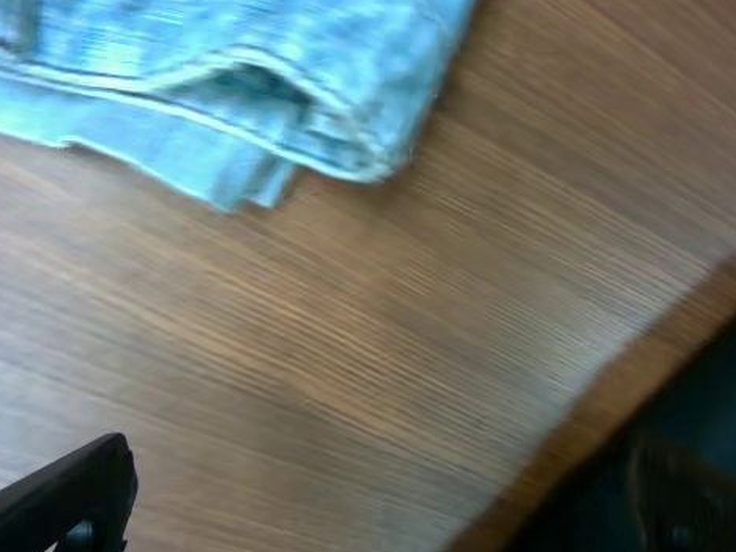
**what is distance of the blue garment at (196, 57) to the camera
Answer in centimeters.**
13.2 centimeters from the camera.

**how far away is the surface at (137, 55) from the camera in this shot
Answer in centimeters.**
Depth: 14.5 centimeters.

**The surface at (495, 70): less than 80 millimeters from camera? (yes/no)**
no

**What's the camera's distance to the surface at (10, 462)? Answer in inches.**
7.9 inches, roughly.

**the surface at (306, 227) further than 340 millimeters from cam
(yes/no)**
no

